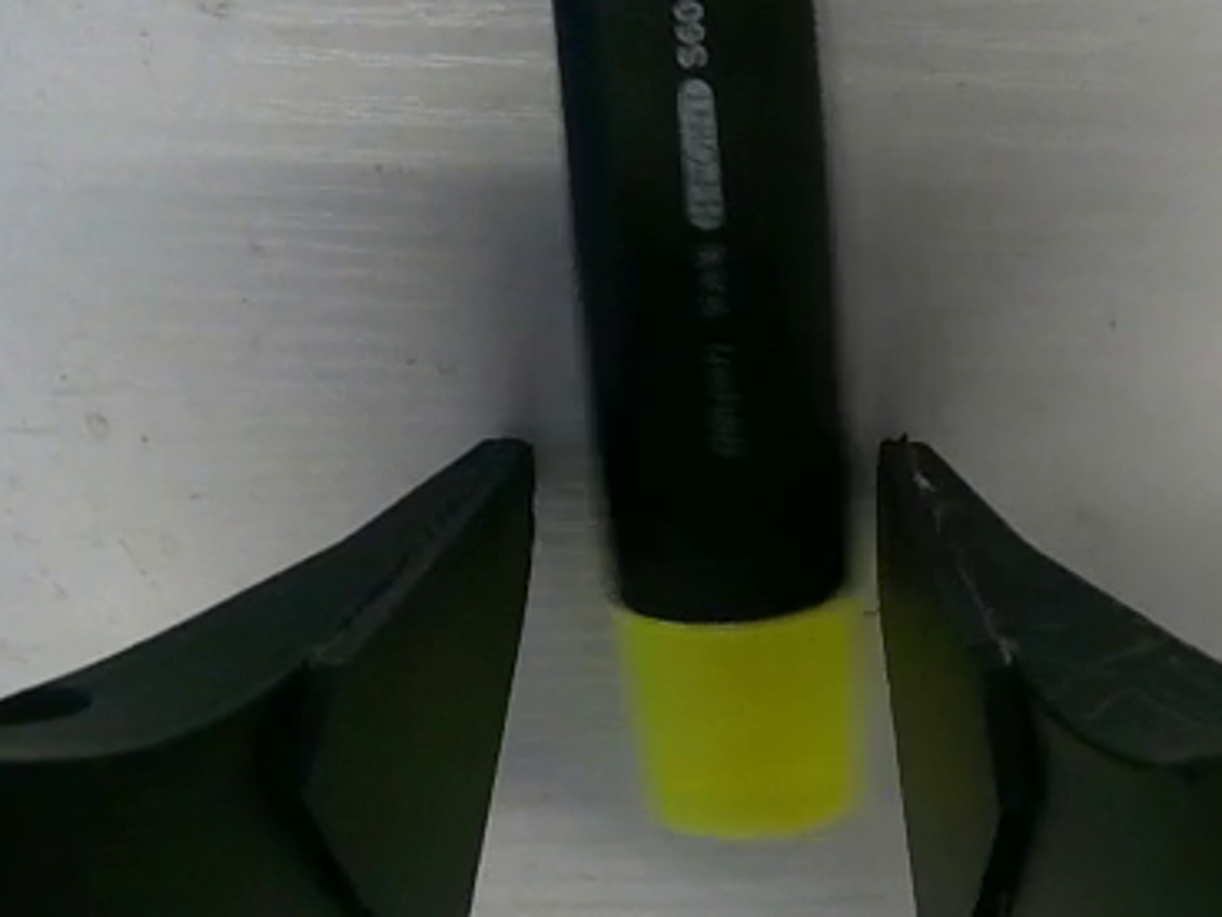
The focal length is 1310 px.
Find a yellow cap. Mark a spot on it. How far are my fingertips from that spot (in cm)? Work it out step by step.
Where the fingertips would meet: at (698, 465), depth ~ 14.9 cm
Yellow cap: at (745, 725), depth ~ 14.2 cm
Forward = object depth - fingertip depth = 14.2 - 14.9 = -0.7 cm
Right of the fingertips ~ 0.5 cm
Down from the fingertips ~ 2.8 cm
Distance = sqrt(forward**2 + right**2 + down**2) = sqrt((-0.7)**2 + 0.5**2 + 2.8**2) = 2.9 cm
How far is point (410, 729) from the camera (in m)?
0.100
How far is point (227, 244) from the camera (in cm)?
14.1
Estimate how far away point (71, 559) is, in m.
0.158
